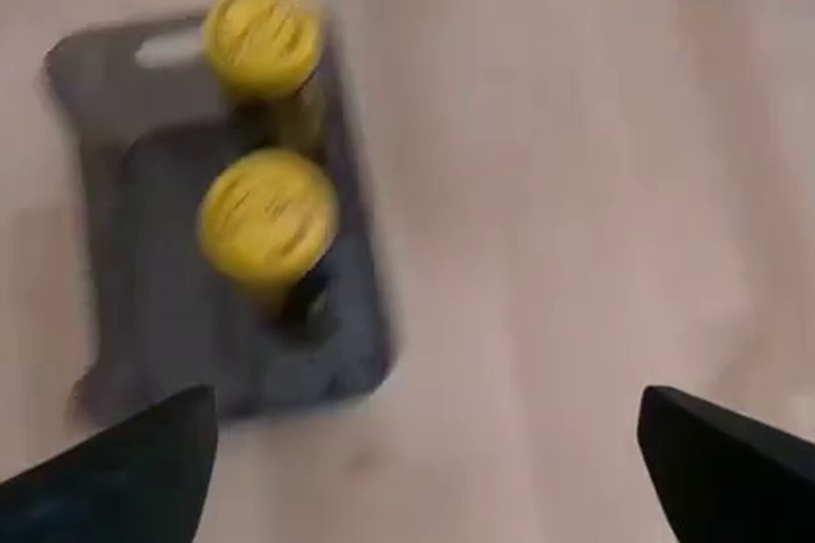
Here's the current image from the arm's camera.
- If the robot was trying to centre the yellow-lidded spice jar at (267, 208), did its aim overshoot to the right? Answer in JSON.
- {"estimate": "yes"}
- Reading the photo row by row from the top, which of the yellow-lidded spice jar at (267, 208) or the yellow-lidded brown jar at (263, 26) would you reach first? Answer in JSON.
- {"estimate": "the yellow-lidded brown jar"}
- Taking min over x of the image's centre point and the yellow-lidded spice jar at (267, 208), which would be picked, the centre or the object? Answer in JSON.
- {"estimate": "the object"}
